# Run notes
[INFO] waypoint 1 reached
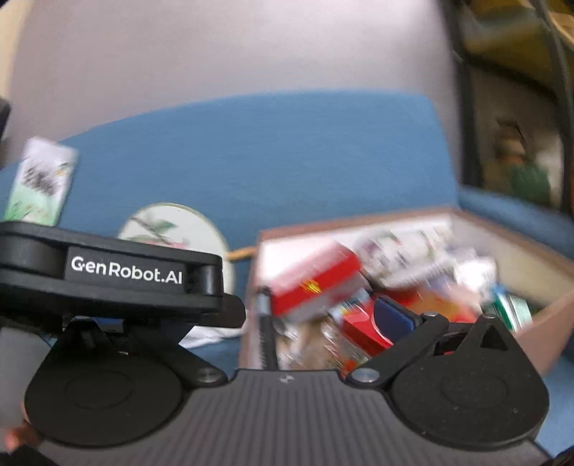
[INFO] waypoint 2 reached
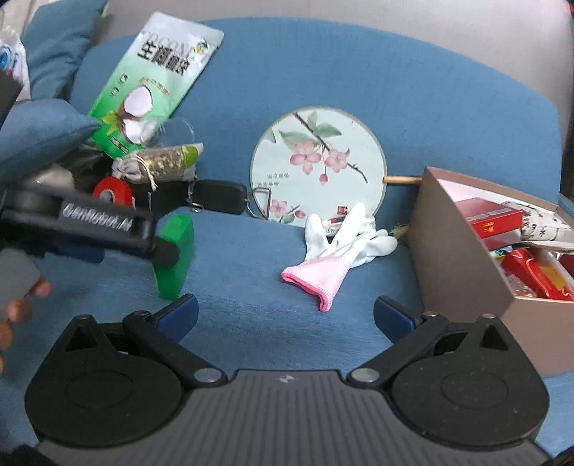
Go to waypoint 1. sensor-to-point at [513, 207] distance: 0.310 m
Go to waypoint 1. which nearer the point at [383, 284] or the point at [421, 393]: the point at [421, 393]
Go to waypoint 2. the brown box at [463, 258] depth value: 0.194 m
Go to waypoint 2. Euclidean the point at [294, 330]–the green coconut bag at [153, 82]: 0.452 m
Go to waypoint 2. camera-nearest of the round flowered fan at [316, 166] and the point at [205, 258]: the point at [205, 258]
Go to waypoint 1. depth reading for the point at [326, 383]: 0.054 m
